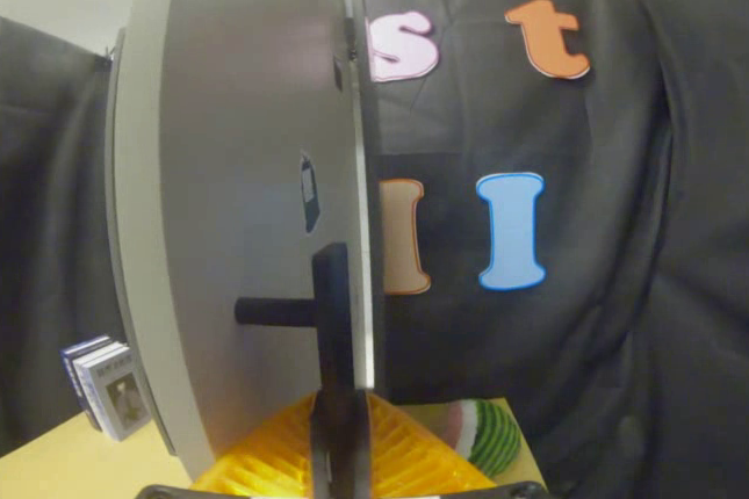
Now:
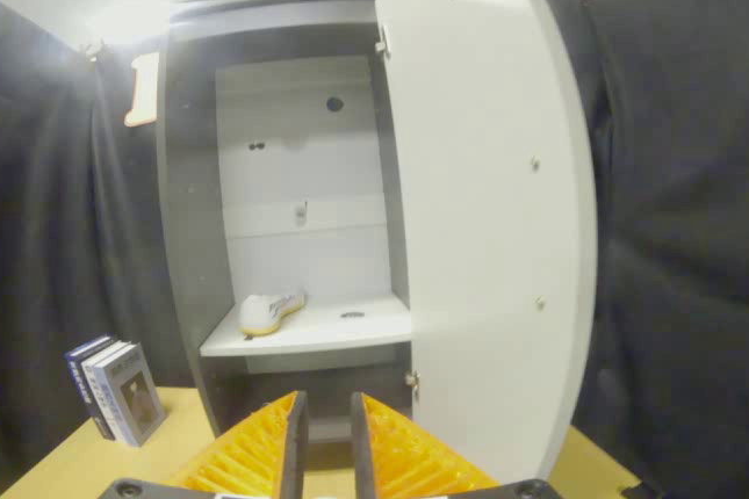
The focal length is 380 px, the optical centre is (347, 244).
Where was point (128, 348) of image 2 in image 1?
[121, 350]
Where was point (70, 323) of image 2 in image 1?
[83, 318]
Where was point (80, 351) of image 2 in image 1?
[75, 349]
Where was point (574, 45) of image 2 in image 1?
[627, 43]
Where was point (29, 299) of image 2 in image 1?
[44, 296]
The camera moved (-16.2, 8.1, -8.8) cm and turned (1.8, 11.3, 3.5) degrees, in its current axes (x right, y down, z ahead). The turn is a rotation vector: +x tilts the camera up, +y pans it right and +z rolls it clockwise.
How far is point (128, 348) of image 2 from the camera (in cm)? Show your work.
Same point in image 1: (121, 350)
Lens distortion: too large to triangulate
Depth ≈ 69.4 cm
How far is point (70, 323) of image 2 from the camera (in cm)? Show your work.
Same point in image 1: (83, 318)
Lens distortion: too large to triangulate
Depth ≈ 83.3 cm
